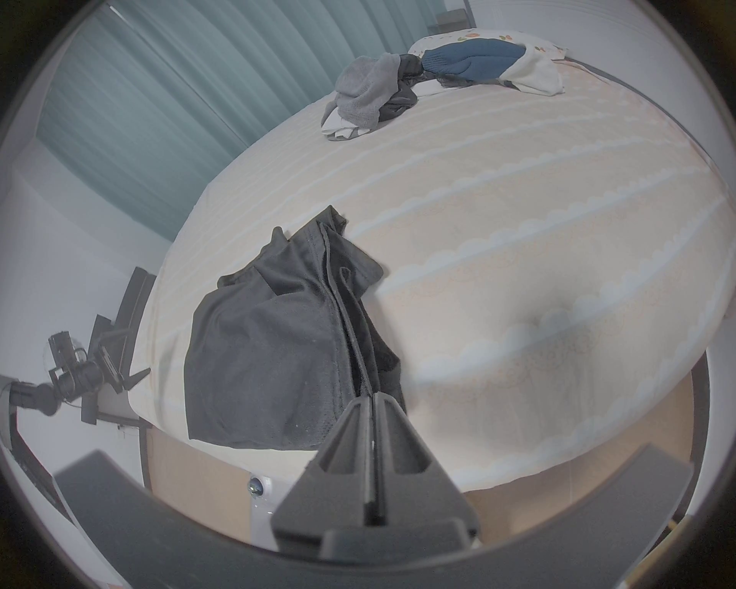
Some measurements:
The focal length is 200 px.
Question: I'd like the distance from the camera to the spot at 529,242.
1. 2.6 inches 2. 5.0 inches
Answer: 2. 5.0 inches

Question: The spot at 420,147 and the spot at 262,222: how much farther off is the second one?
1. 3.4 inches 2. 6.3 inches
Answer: 1. 3.4 inches

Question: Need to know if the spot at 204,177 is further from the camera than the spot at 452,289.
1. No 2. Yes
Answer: 2. Yes

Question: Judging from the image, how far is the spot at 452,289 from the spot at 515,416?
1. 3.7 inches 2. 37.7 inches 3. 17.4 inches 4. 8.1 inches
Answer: 1. 3.7 inches

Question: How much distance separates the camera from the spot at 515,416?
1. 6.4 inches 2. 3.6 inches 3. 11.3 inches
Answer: 2. 3.6 inches

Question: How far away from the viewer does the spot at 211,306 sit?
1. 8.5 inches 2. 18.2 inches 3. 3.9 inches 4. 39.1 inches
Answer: 1. 8.5 inches

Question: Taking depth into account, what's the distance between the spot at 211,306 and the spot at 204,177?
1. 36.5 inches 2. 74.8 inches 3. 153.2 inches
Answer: 2. 74.8 inches

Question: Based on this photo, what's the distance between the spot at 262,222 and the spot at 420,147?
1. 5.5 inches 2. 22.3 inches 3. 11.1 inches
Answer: 3. 11.1 inches

